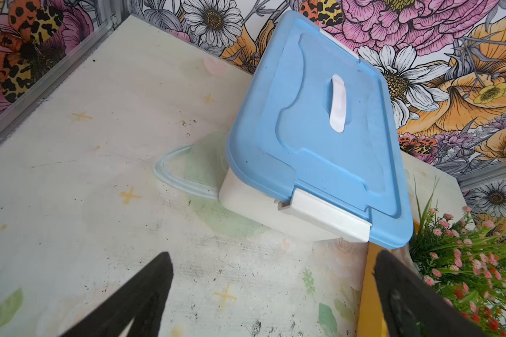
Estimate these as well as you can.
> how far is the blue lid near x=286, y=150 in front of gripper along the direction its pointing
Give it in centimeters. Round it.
13
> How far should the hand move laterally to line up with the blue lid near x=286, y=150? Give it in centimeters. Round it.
right 1
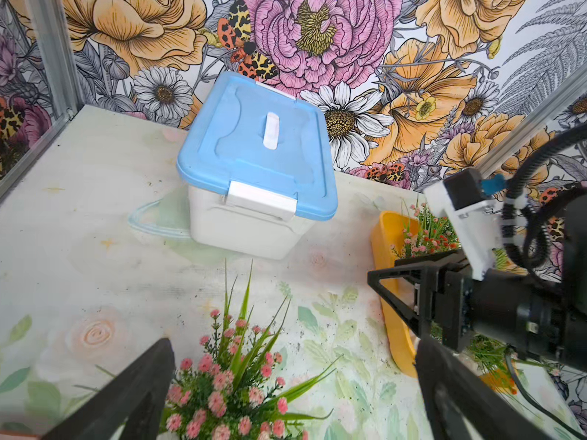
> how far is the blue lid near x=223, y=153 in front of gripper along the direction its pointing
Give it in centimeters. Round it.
29
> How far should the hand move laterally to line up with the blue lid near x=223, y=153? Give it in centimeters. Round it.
left 11
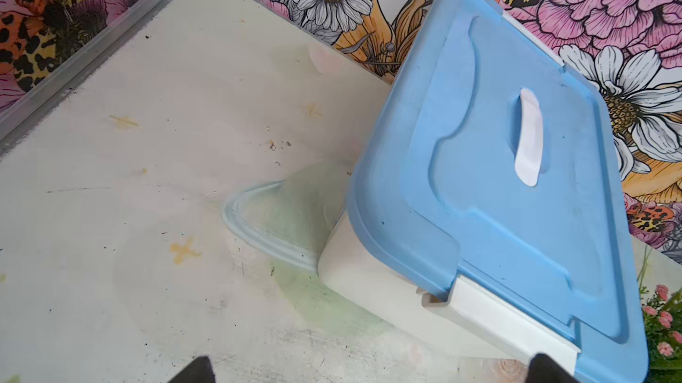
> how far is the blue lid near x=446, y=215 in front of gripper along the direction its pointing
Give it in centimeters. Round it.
11
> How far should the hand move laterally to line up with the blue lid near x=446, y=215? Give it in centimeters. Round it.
right 4
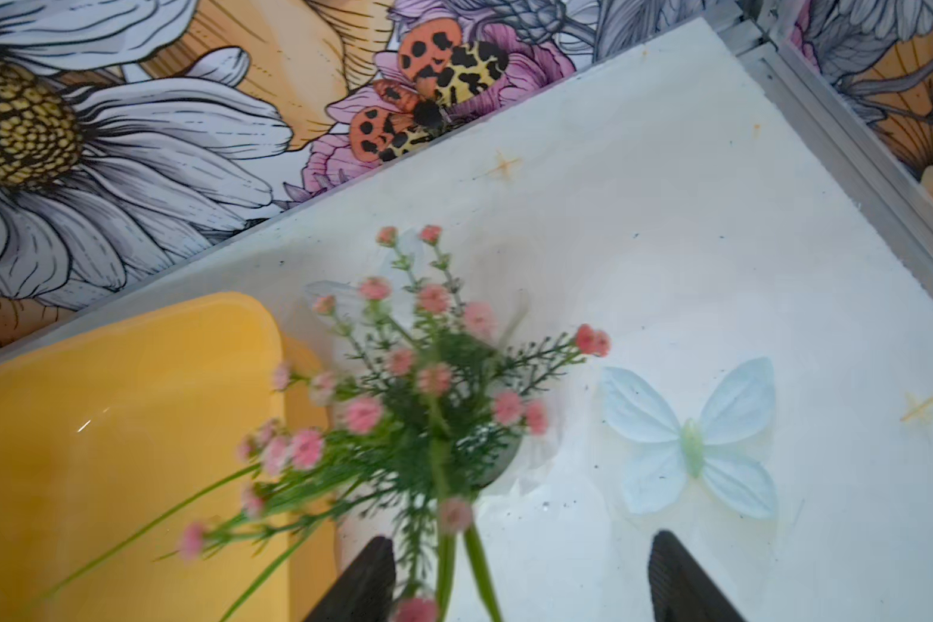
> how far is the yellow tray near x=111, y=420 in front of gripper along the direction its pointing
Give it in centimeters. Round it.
19
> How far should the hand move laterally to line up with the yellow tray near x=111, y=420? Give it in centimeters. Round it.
left 32
